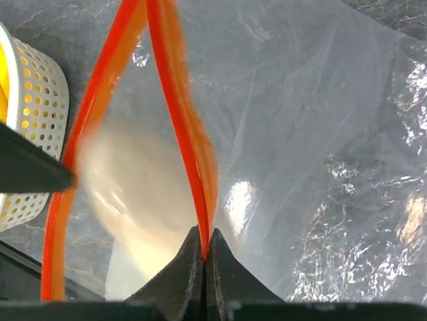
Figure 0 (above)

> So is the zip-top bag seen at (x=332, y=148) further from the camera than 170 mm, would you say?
Yes.
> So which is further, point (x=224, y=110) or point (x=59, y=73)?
Point (x=59, y=73).
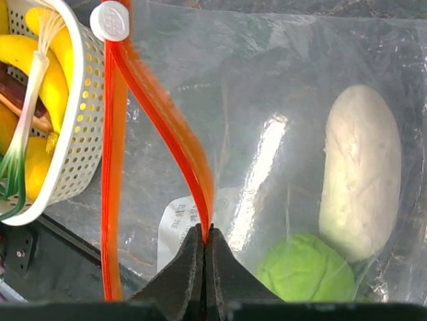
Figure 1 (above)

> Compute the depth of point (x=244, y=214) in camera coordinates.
About 340 mm.
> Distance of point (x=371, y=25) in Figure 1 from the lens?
About 292 mm.
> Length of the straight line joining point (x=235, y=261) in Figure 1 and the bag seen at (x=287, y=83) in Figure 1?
About 245 mm.
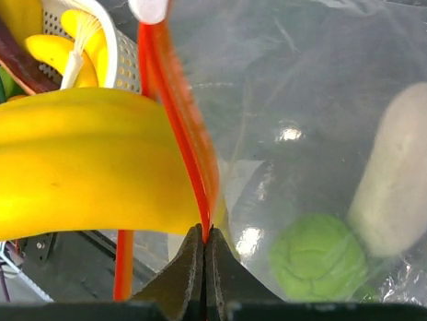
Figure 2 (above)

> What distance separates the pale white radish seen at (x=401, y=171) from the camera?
About 282 mm.
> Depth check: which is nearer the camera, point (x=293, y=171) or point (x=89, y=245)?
Point (x=293, y=171).
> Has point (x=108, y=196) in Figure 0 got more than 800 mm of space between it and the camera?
No.
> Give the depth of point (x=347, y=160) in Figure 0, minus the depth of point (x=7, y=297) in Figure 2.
-277 mm.
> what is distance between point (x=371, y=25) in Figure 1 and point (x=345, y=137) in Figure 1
About 102 mm.
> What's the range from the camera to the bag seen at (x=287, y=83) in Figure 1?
About 322 mm.
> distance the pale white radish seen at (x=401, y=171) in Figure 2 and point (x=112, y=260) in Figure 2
About 347 mm.
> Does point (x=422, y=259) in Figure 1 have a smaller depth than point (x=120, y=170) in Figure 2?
No.
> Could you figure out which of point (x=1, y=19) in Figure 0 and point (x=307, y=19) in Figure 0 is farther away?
Point (x=1, y=19) in Figure 0.
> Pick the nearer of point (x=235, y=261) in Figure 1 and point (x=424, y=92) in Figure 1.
Point (x=235, y=261) in Figure 1.
